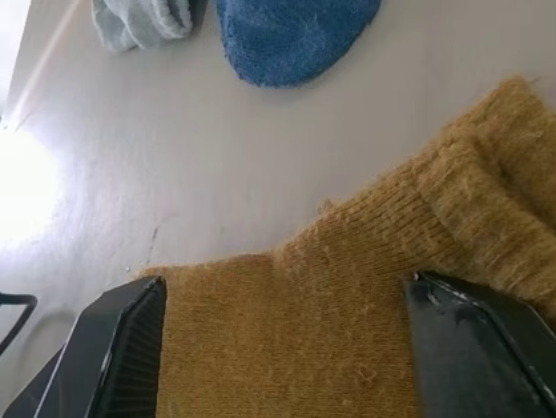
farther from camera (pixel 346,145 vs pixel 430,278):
pixel 346,145
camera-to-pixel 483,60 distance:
119 millimeters
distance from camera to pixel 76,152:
354 millimeters
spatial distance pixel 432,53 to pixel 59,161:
322 millimeters
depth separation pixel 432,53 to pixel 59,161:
252 millimeters
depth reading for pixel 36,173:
435 millimeters
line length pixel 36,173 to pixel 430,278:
415 millimeters
